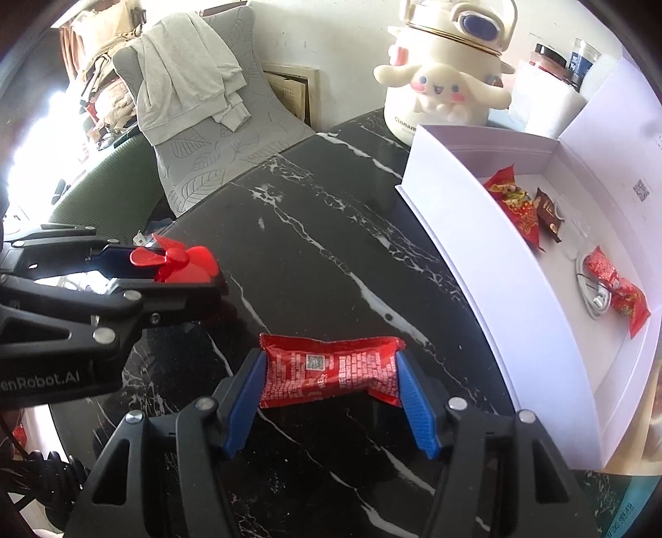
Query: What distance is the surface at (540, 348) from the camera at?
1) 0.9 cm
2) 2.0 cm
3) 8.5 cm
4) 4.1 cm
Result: 3) 8.5 cm
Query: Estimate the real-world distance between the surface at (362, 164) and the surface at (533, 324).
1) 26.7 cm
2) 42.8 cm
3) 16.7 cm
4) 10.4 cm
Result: 3) 16.7 cm
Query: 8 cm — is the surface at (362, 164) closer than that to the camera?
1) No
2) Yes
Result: 1) No
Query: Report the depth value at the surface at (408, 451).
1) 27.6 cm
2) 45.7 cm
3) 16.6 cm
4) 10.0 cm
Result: 4) 10.0 cm
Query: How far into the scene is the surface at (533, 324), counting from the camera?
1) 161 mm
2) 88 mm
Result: 2) 88 mm
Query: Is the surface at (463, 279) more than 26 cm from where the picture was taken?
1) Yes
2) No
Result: 2) No
